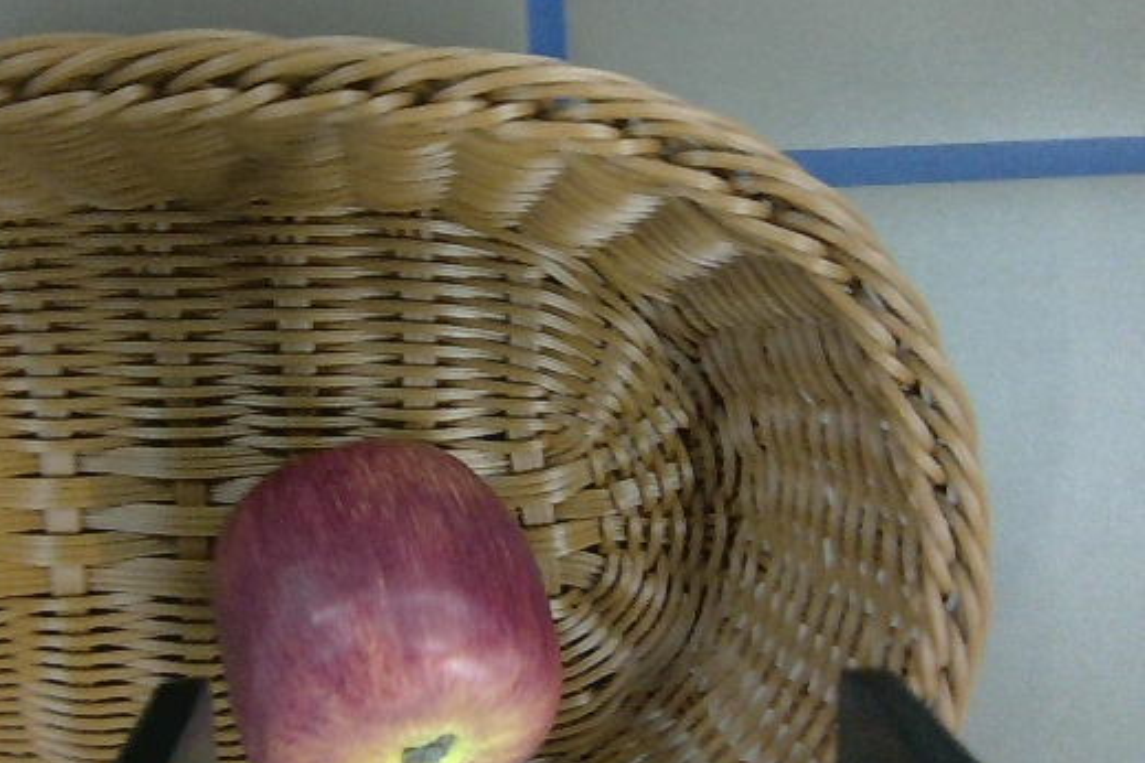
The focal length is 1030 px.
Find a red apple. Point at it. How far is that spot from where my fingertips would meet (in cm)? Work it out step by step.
Where the fingertips would meet: at (519, 697), depth ~ 16.0 cm
Red apple: at (391, 660), depth ~ 21.1 cm
Ahead = object depth - fingertip depth = 21.1 - 16.0 = 5.1 cm
Right of the fingertips ~ -2.2 cm
Down from the fingertips ~ 1.1 cm
Distance = sqrt(ahead**2 + right**2 + down**2) = sqrt(5.1**2 + (-2.2)**2 + 1.1**2) = 5.7 cm
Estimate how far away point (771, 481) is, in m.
0.26
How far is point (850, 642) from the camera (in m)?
0.24
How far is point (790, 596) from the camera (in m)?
0.26
